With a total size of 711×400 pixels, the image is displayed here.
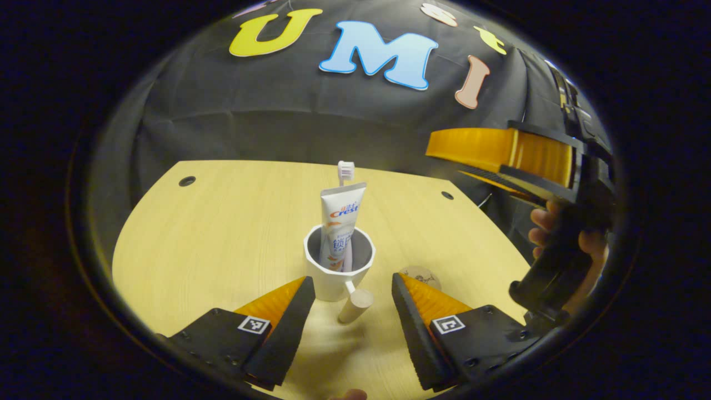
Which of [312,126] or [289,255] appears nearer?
[289,255]

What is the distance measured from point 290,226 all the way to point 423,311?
0.312 metres

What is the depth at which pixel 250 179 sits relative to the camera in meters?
0.441

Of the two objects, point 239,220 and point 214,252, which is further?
point 239,220

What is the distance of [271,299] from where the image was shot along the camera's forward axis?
10.0 centimetres

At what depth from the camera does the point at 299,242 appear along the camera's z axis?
316mm

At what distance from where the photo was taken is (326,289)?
19.6cm

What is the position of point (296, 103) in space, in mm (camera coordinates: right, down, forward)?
(-191, -376, 465)

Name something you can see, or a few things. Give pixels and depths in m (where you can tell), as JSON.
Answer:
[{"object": "round coaster", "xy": [420, 274], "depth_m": 0.311}, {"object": "toothpaste tube", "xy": [339, 222]}, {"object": "pale wooden desktop", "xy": [223, 239], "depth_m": 0.260}, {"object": "white cup", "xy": [339, 269]}, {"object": "wooden handle", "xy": [355, 305], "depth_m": 0.141}]

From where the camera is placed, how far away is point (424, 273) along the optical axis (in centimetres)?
31.5

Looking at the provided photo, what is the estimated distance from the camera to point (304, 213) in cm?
39.0

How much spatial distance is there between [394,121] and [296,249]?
21.74 inches

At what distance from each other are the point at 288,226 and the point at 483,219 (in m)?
0.703

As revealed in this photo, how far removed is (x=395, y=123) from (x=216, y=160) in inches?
26.71

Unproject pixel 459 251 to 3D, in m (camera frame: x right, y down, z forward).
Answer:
(0.272, 0.137, 0.394)

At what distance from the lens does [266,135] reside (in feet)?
1.686

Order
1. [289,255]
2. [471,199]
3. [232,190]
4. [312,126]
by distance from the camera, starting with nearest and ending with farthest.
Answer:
[289,255] → [232,190] → [312,126] → [471,199]

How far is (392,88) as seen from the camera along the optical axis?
0.469 metres
